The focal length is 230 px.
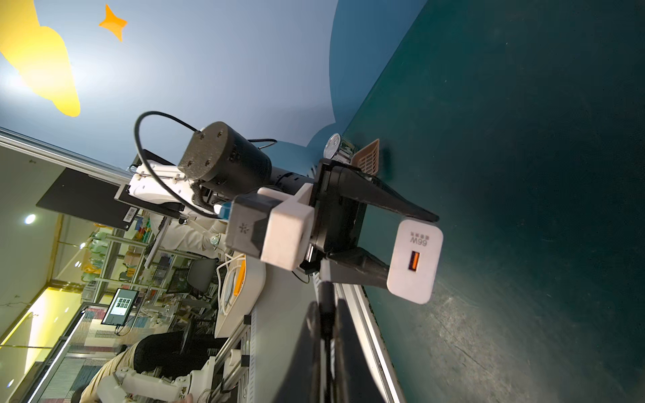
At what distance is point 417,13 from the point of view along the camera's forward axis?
2.086 ft

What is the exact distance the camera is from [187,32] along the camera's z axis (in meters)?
0.57

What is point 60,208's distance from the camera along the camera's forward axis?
695 mm

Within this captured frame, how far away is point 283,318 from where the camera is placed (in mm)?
631

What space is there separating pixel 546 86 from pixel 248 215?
0.40 m

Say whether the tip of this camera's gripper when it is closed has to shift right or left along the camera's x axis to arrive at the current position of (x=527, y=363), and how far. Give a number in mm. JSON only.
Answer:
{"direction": "right", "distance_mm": 199}

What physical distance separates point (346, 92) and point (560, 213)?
0.59m

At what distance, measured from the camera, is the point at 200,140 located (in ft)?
0.72

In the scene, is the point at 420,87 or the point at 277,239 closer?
the point at 277,239

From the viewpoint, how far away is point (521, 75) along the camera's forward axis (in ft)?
1.08

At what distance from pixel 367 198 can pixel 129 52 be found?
2.361 feet

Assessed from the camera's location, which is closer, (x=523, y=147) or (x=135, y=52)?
(x=523, y=147)

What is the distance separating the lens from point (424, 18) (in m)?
0.59

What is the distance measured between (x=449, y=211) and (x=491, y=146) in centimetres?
10.5

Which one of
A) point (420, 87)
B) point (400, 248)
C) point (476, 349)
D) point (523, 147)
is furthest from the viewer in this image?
point (420, 87)

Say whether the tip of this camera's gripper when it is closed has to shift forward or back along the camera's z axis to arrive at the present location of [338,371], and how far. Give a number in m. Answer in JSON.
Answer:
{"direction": "back", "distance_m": 0.029}

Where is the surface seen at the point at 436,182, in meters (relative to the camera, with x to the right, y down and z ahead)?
(0.193, -0.011, 0.384)

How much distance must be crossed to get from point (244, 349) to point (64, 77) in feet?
2.88

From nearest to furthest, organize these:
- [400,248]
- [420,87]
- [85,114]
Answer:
1. [400,248]
2. [420,87]
3. [85,114]

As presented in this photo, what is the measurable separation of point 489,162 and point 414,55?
36.8 cm

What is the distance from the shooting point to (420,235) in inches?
5.93

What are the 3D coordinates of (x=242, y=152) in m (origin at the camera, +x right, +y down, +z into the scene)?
(-0.072, -0.030, 0.203)

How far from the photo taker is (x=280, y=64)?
640 mm

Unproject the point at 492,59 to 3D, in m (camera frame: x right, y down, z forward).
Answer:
(0.285, -0.202, 0.378)

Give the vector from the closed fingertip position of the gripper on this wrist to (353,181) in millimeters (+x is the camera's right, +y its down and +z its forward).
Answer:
(20, -57, 88)

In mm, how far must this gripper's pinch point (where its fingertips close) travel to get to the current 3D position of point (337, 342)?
20

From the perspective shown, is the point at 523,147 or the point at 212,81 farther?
the point at 212,81
